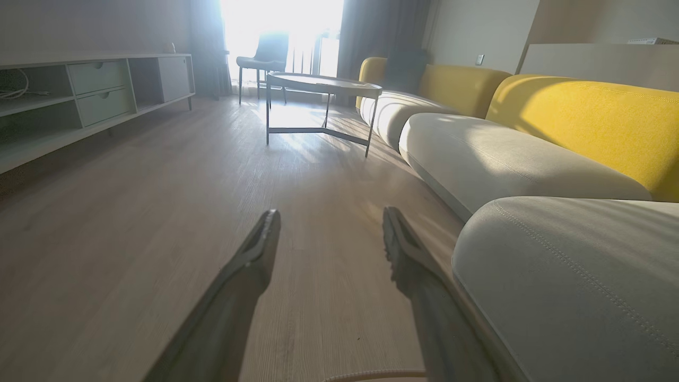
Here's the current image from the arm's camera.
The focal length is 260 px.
- What distance is point (554, 17) from the camera at? (in m) Leave out the unit.
= 2.127
- Looking at this photo, what's the depth of point (207, 38)? (in m) Leave out the unit.
= 3.299
- From where the camera stands, is point (207, 216) or point (556, 59) closer?
= point (207, 216)
- Work out how far point (492, 313) is from the camera's viewpoint. (in m) Leave out the unit.
= 0.576
- distance from camera to point (358, 324)? (in m) Leave out the unit.
= 0.663
- i need the depth for point (543, 178)
(in m) Leave out the unit.
= 0.812
